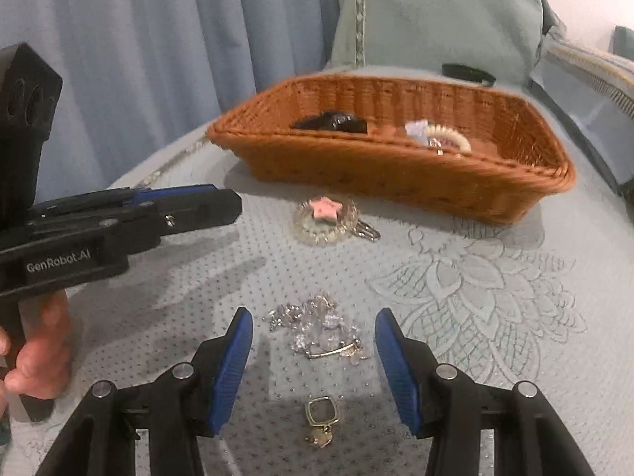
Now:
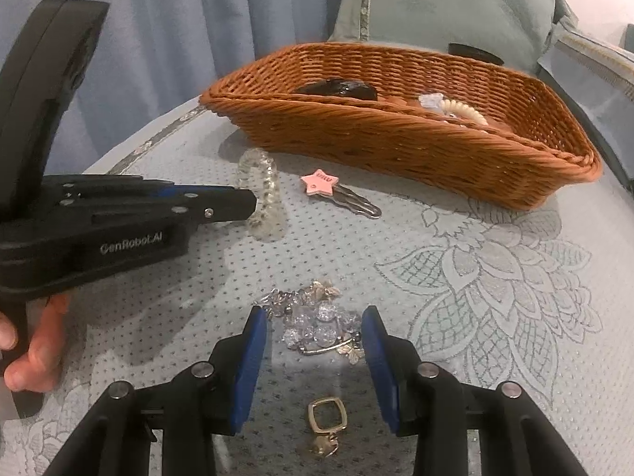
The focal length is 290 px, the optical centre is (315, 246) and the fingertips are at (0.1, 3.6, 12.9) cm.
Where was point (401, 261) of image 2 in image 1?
[388, 276]
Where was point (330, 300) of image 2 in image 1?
[333, 310]
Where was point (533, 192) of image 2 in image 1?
[512, 206]
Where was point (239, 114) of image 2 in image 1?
[242, 148]
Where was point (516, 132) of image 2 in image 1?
[499, 151]
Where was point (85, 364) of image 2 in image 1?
[103, 373]
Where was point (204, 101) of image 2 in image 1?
[209, 136]
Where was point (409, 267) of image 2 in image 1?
[396, 281]
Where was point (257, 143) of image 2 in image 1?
[259, 174]
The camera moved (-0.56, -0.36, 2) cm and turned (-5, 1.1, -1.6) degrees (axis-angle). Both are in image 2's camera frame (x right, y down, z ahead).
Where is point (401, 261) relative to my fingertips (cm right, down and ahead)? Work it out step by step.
Match in image 1: (388, 276)
Lens distortion: small
With the camera's turn undone = (388, 276) rotated by (5, -1.1, 1.6) degrees = (381, 252)
Shift in x = 381 - 401 = -20 px
Pixels from centre = 381 - 315 = 66 px
Depth = (focal length · move right - pixels from centre · move ahead) / shift = (290 · (-0.56) - 66 · 2) / (-20) = (-162.4 - 132) / (-20) = -294.4 / (-20) = 14.7 cm
Right of the camera = (x - centre x) · depth / focal length = (401 - 315) · 14.7 / 290 = 4.4 cm
Down from the camera = (y - centre y) · depth / focal length = (261 - 246) · 14.7 / 290 = 0.8 cm
Offset = (right, down, depth) - fingertips = (4.4, 0.8, 14.7) - (0.1, 3.6, 12.9) = (4.3, -2.8, 1.8) cm
Would closing now pinch that exact spot? no
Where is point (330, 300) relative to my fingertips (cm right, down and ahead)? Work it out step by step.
Match in image 1: (333, 310)
Lens distortion: too large to triangulate
Depth by eye ≈ 13.4 cm
Right of the camera = (x - centre x) · depth / focal length = (330 - 315) · 13.4 / 290 = 0.7 cm
Down from the camera = (y - centre y) · depth / focal length = (300 - 246) · 13.4 / 290 = 2.5 cm
Offset = (right, down, depth) - fingertips = (0.7, 2.5, 13.4) - (0.1, 3.6, 12.9) = (0.6, -1.1, 0.5) cm
Would closing now pinch that exact spot? maybe
